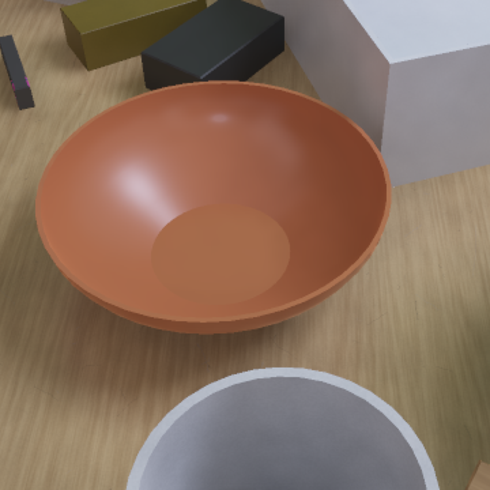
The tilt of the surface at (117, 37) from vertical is 0°.
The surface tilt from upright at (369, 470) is 0°.
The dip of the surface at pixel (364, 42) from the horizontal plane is 89°.
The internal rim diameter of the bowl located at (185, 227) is 143mm.
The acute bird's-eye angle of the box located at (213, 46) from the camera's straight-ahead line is 39°.
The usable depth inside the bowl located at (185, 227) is 41mm.
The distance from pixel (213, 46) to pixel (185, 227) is 120mm.
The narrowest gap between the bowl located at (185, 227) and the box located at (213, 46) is 35mm.
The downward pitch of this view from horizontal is 46°.
